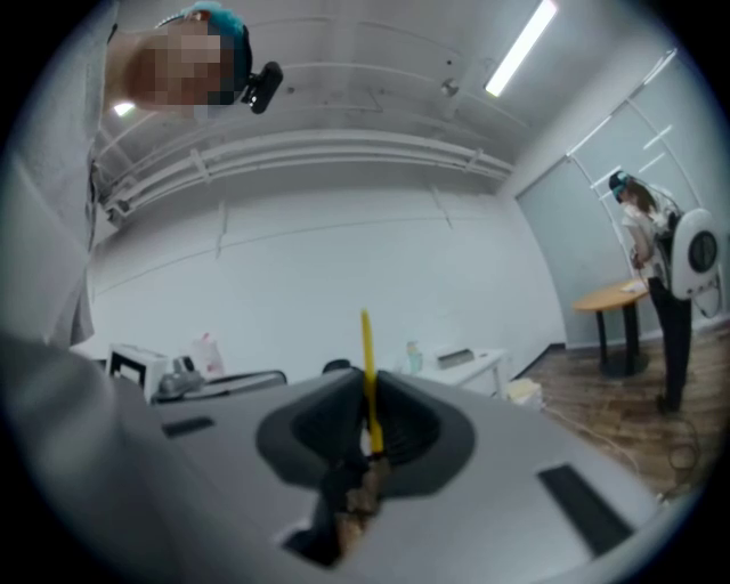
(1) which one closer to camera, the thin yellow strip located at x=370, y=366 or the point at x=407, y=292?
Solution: the thin yellow strip located at x=370, y=366
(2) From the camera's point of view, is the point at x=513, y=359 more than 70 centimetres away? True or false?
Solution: true
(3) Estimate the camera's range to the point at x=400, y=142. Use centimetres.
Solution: 136.9 centimetres
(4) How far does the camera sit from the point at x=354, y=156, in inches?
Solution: 56.8 inches
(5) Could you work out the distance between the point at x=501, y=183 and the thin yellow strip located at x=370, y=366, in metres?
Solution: 3.443 metres
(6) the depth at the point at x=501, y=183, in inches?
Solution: 83.6 inches
